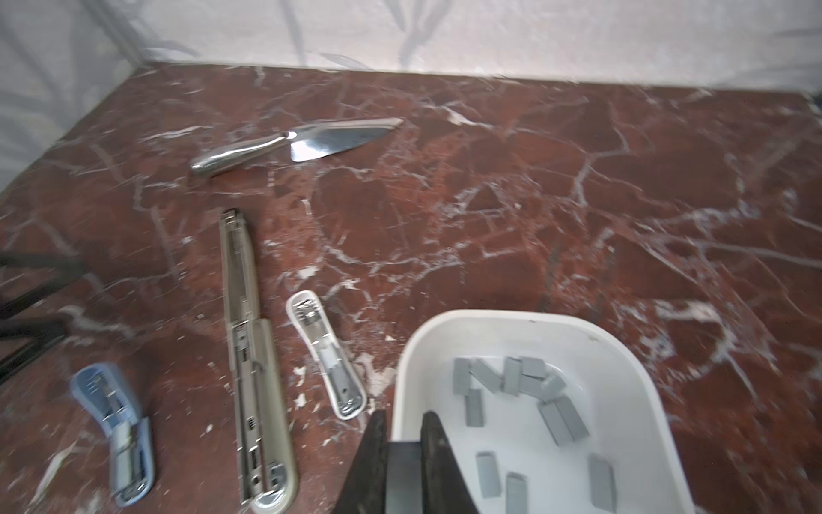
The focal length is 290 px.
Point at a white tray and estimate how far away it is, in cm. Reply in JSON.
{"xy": [612, 393], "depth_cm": 20.6}
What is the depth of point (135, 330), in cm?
31.2
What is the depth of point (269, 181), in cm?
39.9
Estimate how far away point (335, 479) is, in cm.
23.0
